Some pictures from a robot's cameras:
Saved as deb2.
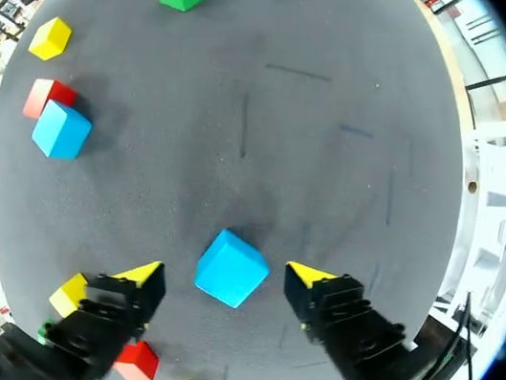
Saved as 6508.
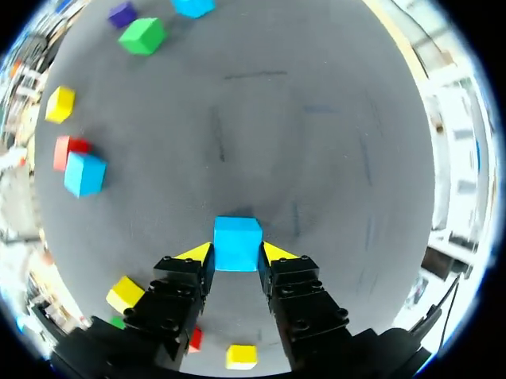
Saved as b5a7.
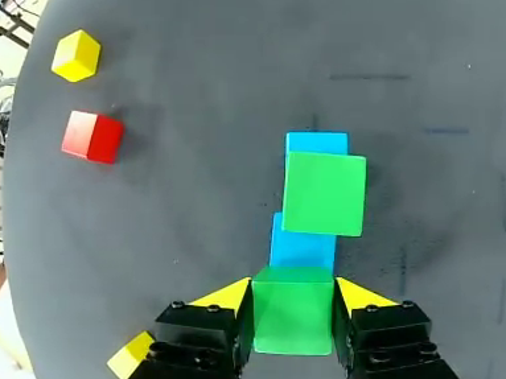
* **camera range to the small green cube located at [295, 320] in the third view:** 9.0 cm
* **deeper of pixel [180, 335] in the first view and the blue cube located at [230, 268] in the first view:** pixel [180, 335] in the first view
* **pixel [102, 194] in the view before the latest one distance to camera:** 10.9 cm
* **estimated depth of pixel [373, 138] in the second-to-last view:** 12.9 cm
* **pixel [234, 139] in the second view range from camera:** 11.8 cm
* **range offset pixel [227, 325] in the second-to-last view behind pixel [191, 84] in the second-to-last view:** 2.6 cm
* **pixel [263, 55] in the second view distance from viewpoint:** 11.2 cm
